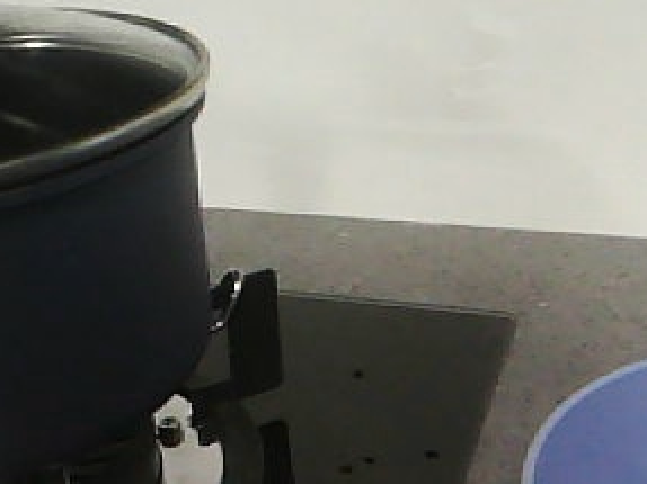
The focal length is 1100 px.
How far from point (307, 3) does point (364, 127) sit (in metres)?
0.068

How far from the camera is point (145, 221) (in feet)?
0.960

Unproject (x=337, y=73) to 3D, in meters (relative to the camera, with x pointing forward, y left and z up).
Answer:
(0.569, -0.007, 0.086)

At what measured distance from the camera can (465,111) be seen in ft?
1.837

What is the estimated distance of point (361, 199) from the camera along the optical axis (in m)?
0.595

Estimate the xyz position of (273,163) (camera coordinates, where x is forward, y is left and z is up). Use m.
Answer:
(0.599, 0.027, 0.042)

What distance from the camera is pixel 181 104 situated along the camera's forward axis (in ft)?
0.975

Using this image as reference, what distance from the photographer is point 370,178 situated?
1.931 feet

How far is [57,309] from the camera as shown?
0.908 feet

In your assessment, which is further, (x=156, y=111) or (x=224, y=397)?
(x=224, y=397)

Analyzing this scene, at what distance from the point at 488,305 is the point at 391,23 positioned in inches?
5.99

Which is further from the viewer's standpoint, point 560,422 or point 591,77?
point 591,77

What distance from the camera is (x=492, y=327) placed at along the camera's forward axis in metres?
0.469

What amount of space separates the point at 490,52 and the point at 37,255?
32.9cm

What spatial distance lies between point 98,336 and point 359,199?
0.321 m

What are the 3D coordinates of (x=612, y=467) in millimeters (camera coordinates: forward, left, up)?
(308, -82, -64)

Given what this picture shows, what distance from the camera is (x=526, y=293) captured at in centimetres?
50.5

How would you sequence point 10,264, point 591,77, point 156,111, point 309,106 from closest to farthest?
point 10,264
point 156,111
point 591,77
point 309,106

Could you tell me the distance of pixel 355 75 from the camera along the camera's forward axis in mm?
567

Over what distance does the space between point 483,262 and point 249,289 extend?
182mm

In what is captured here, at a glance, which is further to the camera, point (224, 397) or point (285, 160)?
point (285, 160)

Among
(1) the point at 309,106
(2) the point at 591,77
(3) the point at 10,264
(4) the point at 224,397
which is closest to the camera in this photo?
(3) the point at 10,264

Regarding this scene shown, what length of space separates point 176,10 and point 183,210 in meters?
0.285
